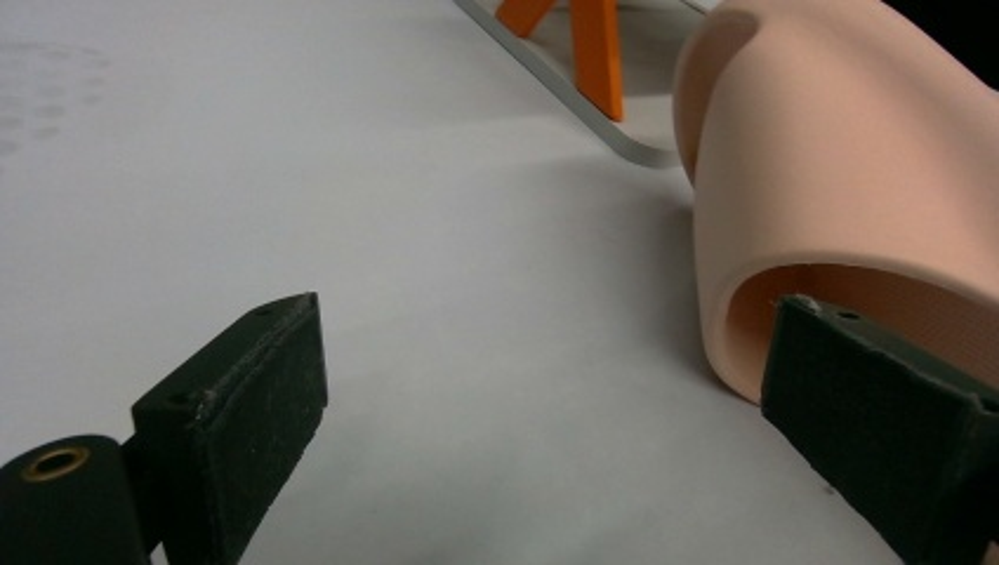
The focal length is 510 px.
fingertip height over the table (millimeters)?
I'd estimate 56 millimetres.

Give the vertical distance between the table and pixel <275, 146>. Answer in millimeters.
It's 0 millimetres up.

